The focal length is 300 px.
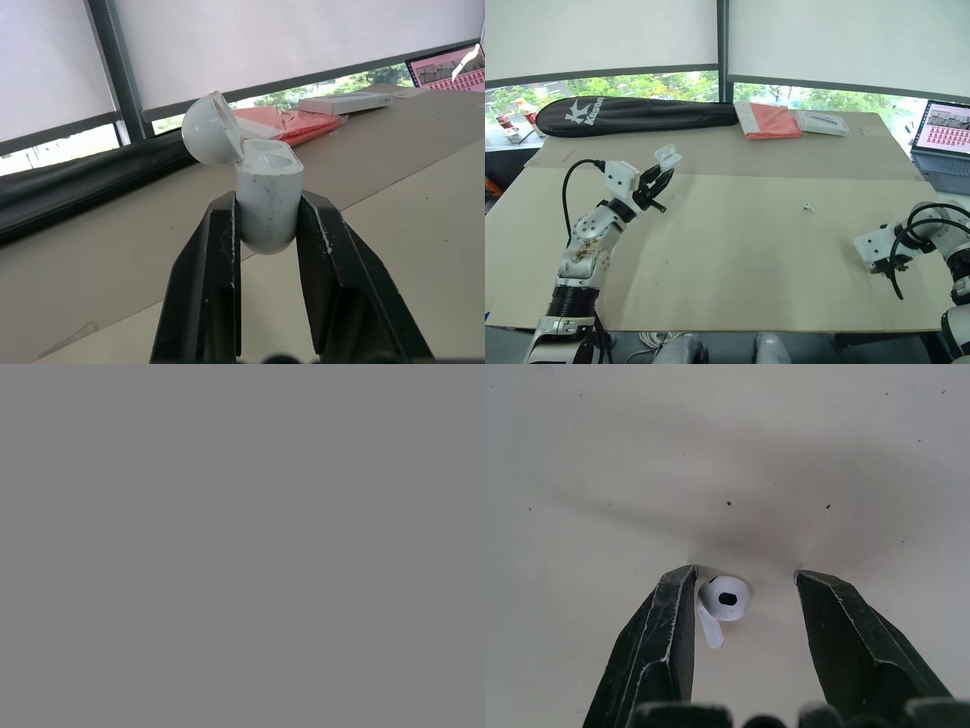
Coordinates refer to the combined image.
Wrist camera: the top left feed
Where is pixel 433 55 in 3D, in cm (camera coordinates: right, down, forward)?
(62.1, -41.4, 96.1)

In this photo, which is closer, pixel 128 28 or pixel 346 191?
pixel 346 191

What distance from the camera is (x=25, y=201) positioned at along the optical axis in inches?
13.67

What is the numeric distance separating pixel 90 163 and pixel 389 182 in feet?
1.264

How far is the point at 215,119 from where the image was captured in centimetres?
7.9

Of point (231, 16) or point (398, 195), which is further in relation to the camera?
point (231, 16)

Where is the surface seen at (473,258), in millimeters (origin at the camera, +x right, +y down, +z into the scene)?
(171, 57, 218)

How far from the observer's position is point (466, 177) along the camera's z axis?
1.057ft

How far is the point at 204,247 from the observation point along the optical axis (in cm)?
6.8

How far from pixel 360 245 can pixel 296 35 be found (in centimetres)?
86.7

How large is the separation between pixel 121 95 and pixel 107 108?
0.259ft

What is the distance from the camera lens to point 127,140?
0.735 meters

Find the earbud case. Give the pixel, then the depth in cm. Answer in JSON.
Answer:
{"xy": [265, 199], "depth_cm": 8.1}

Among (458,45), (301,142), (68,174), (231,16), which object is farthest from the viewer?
(458,45)

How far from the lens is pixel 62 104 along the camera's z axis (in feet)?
2.141

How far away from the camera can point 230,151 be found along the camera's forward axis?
0.081 m

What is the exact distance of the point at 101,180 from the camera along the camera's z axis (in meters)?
0.378

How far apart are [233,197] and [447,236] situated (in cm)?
23.4
